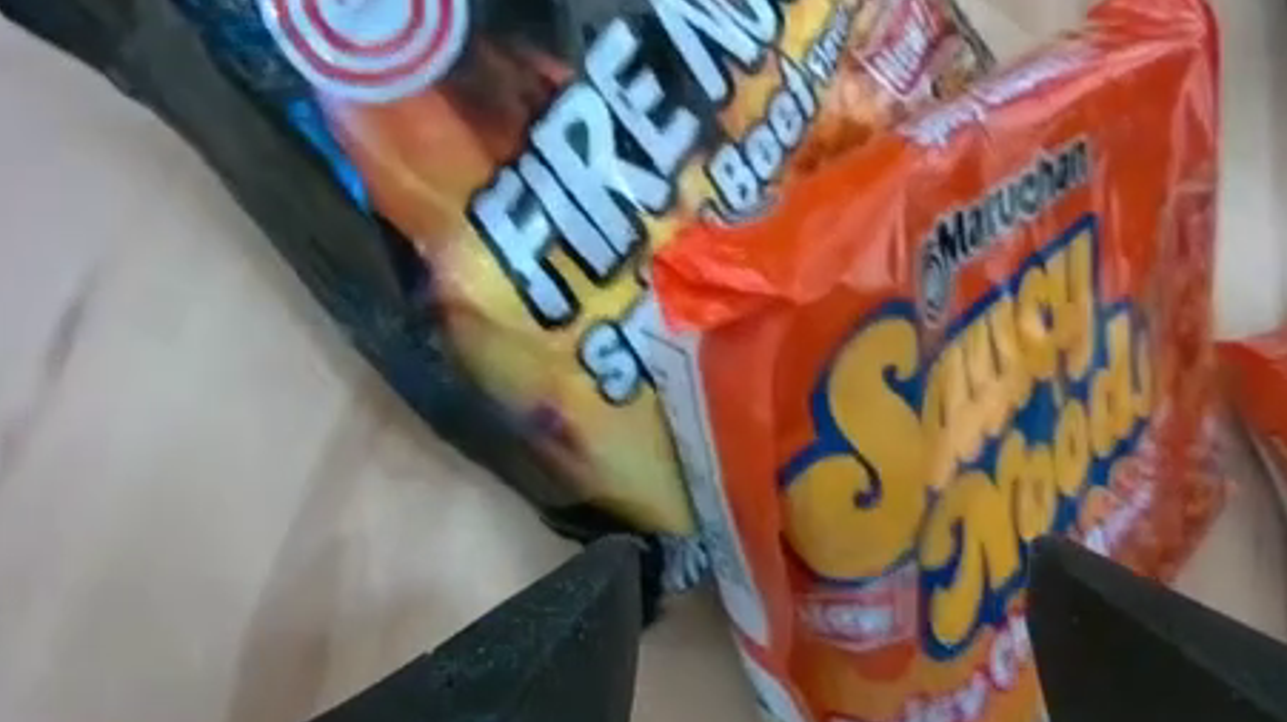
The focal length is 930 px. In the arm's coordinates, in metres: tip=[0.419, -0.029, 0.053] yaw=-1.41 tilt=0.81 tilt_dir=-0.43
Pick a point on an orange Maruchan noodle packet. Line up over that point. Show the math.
Orange Maruchan noodle packet: pixel (931, 358)
Where the gripper would land: (834, 576)
Offset right in the image ≈ 0.007 m
Offset up in the image ≈ 0.025 m
Image right, in the arm's axes = (cos(yaw), sin(yaw)) = (cos(-1.41), sin(-1.41)) = (0.160, -0.987)
Image up, in the arm's axes = (-sin(yaw), cos(yaw)) = (0.987, 0.160)
Move = offset right * image right + offset up * image up = 0.007 * (0.160, -0.987) + 0.025 * (0.987, 0.160) = (0.026, -0.003) m
Goal = tip + move = (0.419, -0.029) + (0.026, -0.003) = (0.445, -0.032) m
Distance to move = sqrt(0.026^2 + (-0.003)^2) = 0.026 m
Already lined up (within 0.02 m)? 0.026 >= 0.02, so no
